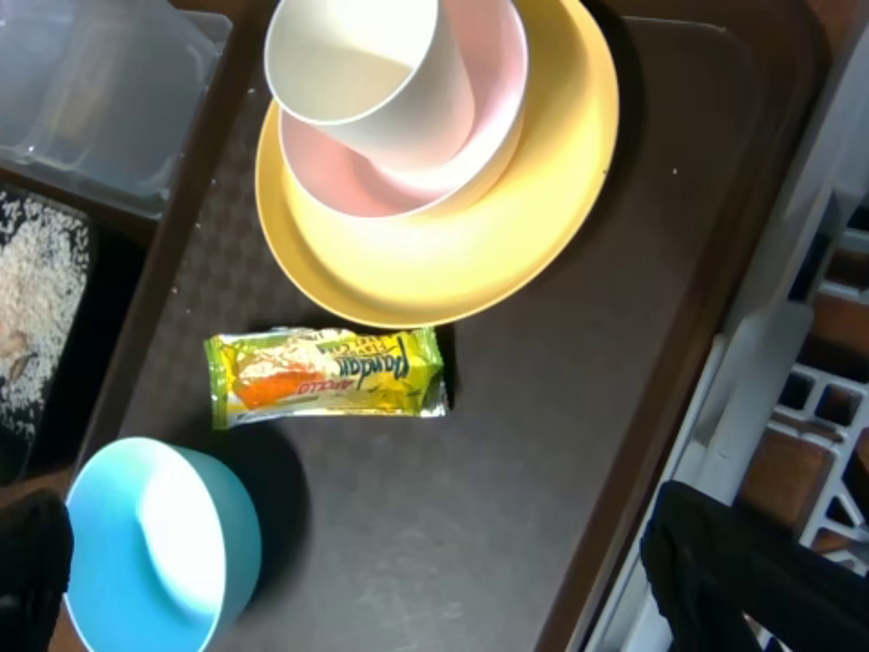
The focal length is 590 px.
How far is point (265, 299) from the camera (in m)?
0.337
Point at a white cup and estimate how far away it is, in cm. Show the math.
Pixel: (362, 57)
Edge pixels: (270, 85), (469, 85)
Apparent span = 469 - 270 = 199 px
True span ≈ 7.9 cm
Depth = focal length × true span / apparent span = 590 × 7.9 / 199 = 23.4 cm
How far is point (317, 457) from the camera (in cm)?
30.9
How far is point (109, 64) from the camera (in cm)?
31.5
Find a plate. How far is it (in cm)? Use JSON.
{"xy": [415, 270], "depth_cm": 29.3}
